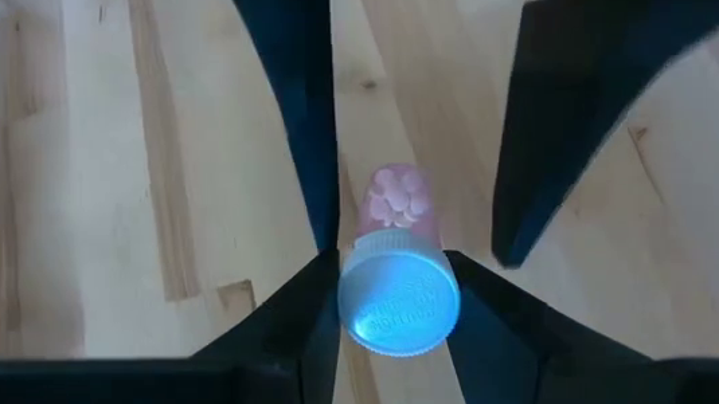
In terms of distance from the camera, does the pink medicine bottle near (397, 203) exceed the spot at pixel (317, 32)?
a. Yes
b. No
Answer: a
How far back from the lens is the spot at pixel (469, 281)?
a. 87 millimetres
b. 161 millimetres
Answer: a
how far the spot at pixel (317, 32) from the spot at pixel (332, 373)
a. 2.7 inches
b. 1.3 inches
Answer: a
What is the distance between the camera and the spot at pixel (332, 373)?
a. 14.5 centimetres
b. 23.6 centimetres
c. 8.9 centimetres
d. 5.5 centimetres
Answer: c
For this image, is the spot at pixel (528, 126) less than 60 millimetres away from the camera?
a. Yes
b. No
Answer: b
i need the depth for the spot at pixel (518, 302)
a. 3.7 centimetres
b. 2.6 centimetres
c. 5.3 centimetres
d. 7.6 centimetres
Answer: d
